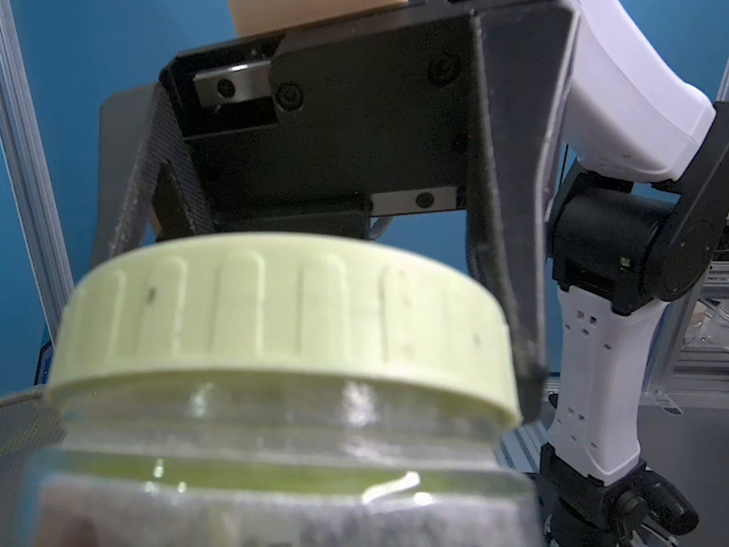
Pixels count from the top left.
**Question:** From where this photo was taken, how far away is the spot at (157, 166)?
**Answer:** 12.1 cm.

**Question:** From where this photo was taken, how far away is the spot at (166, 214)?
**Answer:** 13.7 cm.

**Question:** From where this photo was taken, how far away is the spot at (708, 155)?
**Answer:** 36.2 cm.

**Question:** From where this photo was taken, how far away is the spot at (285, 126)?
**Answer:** 13.7 cm.

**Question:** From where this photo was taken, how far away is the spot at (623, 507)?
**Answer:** 51.6 cm.

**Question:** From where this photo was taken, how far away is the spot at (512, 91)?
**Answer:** 10.5 cm.

